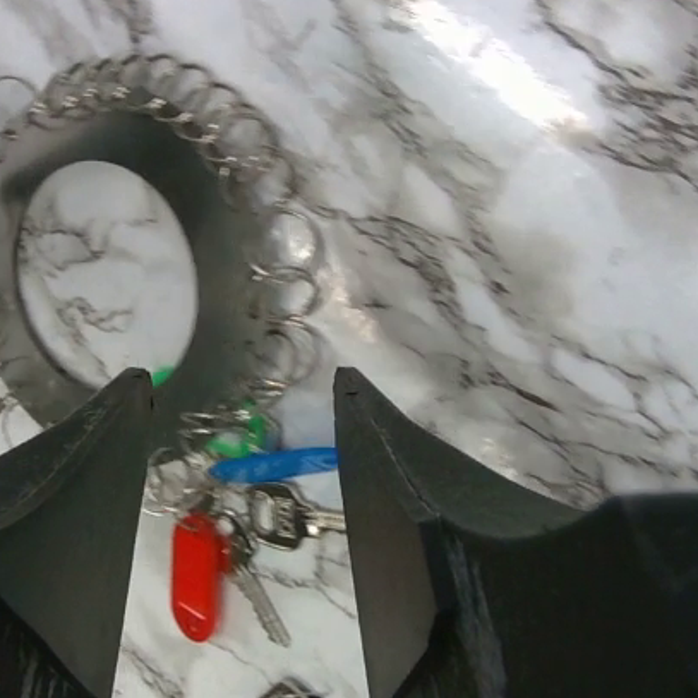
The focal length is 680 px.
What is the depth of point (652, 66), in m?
0.166
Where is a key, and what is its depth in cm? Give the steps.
Pixel: (283, 520)
Opposite edges: (294, 487), (299, 544)
Apparent size = sqrt((299 - 294)^2 + (544 - 487)^2) = 57 px
Real size ≈ 2.0 cm
Depth = focal length * real size / apparent size = 680 * 2.0 / 57 = 23.9 cm
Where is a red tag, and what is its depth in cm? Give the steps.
Pixel: (196, 542)
Opposite edges: (198, 515), (198, 640)
Apparent size = 640 - 515 = 125 px
Real size ≈ 4.8 cm
Depth = focal length * real size / apparent size = 680 * 4.8 / 125 = 26.1 cm
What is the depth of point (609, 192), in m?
0.174
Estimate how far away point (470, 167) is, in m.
0.188
